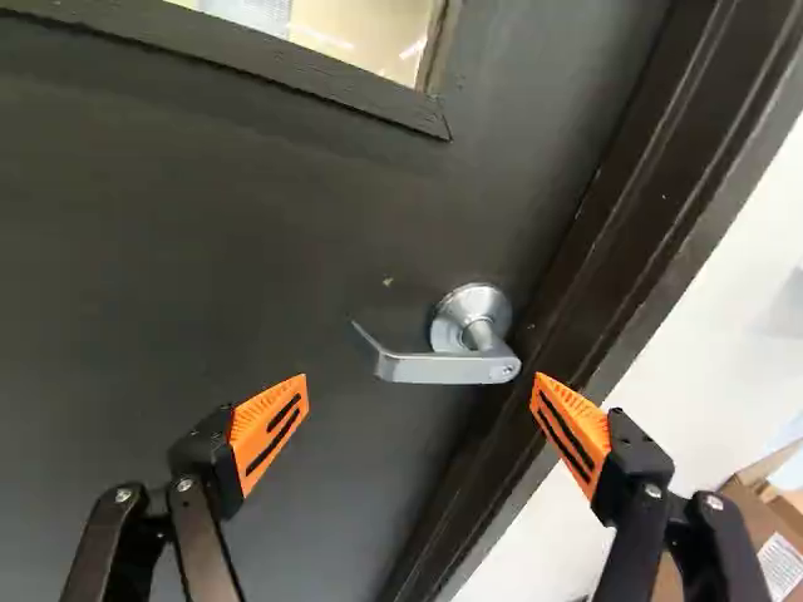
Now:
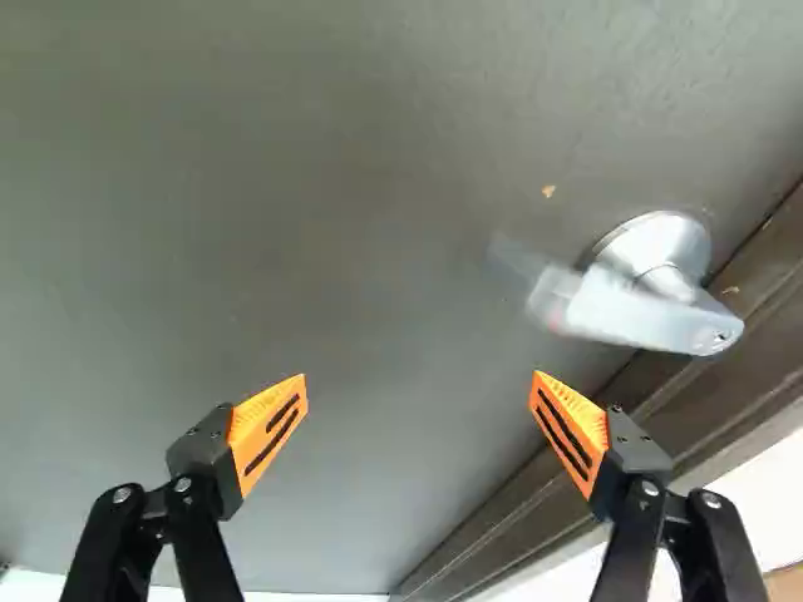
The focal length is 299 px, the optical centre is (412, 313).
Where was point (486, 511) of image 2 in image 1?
[418, 531]
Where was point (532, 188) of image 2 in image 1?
[375, 280]
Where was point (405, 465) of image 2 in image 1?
[334, 507]
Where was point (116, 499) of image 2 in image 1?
on the gripper
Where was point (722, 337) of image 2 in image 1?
[510, 370]
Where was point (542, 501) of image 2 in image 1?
[455, 509]
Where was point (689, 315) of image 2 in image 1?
[481, 359]
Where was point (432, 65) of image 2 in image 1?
[279, 215]
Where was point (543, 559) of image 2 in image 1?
[464, 562]
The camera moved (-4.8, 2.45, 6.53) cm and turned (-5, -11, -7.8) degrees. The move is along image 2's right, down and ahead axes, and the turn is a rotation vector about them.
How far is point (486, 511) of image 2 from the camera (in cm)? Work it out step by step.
Same point in image 1: (418, 531)
Lens distortion: small
Without the rotation = (418, 531) rotated by (5, 11, 7.8) degrees = (447, 498)
Parallax in x = 447 − 486 = -39 px
Pixels from centre = 447 − 412 = 35 px
Depth = (focal length × move right − pixels from centre × move ahead) / parallax = (299 × (-4.8) − 35 × 6.53) / (-39) = (-1435.2 − 228.55) / (-39) = -1663.75 / (-39) = 42.7 cm
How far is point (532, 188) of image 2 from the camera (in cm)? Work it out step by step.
Same point in image 1: (375, 280)
Lens distortion: small
Without the rotation = (375, 280) rotated by (5, 11, 7.8) degrees = (439, 253)
Parallax in x = 439 − 532 = -93 px
Pixels from centre = 439 − 412 = 27 px
Depth = (focal length × move right − pixels from centre × move ahead) / parallax = (299 × (-4.8) − 27 × 6.53) / (-93) = (-1435.2 − 176.31) / (-93) = -1611.51 / (-93) = 17.3 cm
